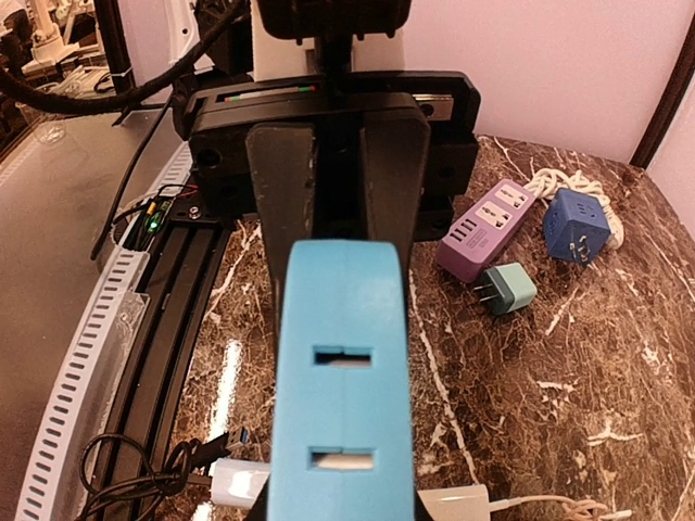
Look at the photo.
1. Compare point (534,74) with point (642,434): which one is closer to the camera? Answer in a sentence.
Point (642,434) sits closer.
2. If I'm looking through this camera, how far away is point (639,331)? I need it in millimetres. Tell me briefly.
313 mm from the camera.
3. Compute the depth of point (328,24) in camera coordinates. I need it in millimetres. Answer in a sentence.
I'd estimate 73 mm.
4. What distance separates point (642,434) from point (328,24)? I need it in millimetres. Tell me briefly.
approx 395 mm
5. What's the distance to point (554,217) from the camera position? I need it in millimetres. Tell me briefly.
374 mm, roughly.
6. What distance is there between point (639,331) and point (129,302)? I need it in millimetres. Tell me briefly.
Straight line: 533 mm.
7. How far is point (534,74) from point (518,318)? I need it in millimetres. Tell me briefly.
About 441 mm apart.
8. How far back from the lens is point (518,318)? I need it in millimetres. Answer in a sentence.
It's about 325 mm away.
